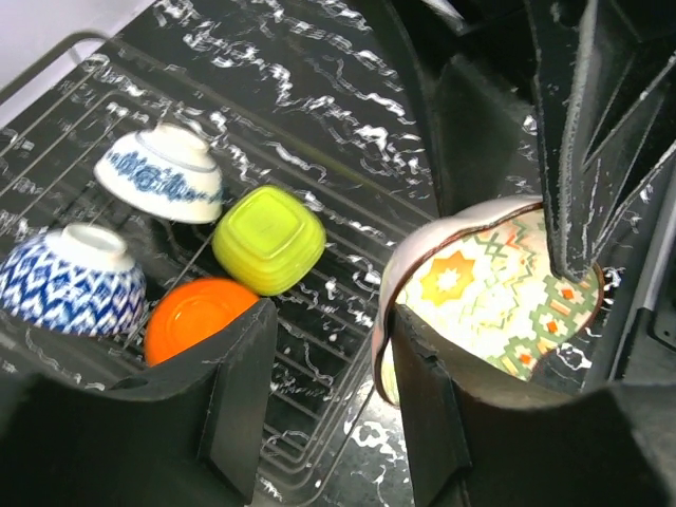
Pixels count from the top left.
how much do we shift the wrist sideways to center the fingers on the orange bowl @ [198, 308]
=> 4.7 in left
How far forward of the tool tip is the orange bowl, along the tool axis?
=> 4.3 in
